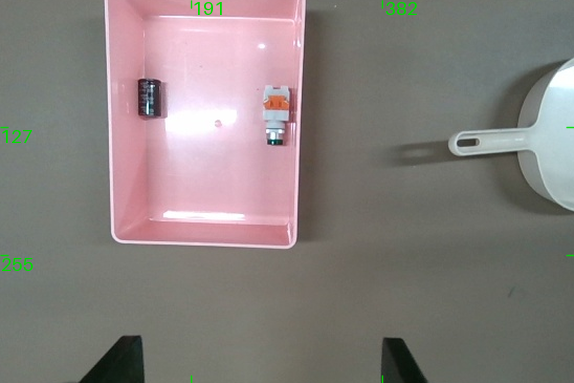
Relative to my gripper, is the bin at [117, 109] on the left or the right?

Left

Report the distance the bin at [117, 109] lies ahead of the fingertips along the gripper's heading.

14.3 inches

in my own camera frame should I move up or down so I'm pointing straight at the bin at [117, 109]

Up

